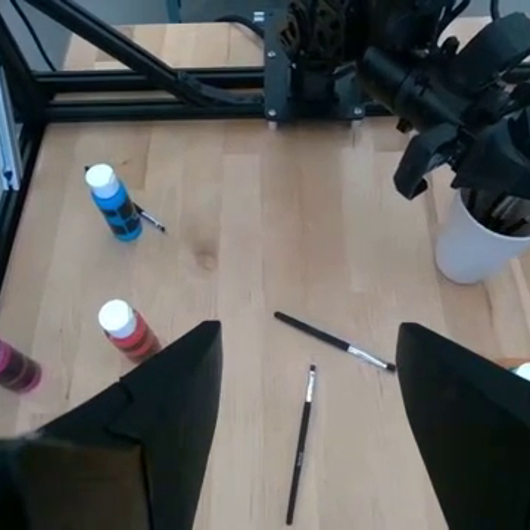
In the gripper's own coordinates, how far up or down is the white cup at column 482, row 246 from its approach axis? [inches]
3.2 in down
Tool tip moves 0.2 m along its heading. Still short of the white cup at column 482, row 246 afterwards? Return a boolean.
true
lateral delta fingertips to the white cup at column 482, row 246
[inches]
7.0 in to the right
